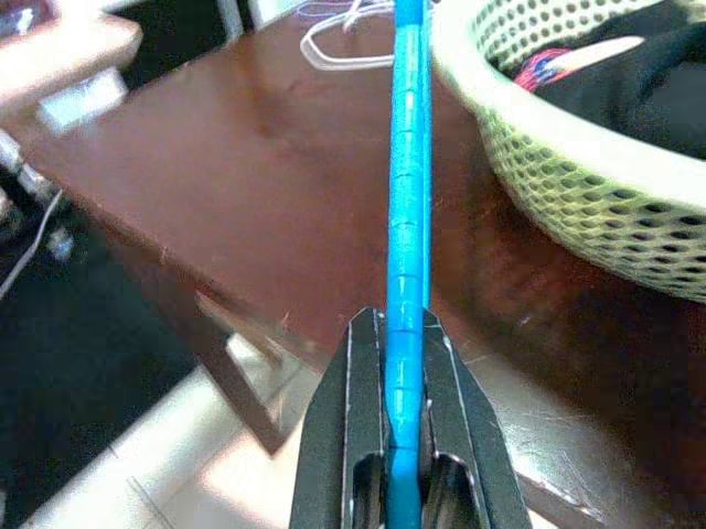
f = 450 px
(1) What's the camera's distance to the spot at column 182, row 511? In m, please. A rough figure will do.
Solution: 0.86 meters
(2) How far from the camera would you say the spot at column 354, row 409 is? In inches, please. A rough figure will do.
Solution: 3 inches
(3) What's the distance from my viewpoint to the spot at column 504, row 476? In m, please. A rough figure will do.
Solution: 0.06 meters
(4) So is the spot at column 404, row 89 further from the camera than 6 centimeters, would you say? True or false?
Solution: True
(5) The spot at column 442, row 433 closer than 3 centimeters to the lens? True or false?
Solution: False
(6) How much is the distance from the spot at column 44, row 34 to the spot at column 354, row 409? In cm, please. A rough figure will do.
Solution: 69 centimeters
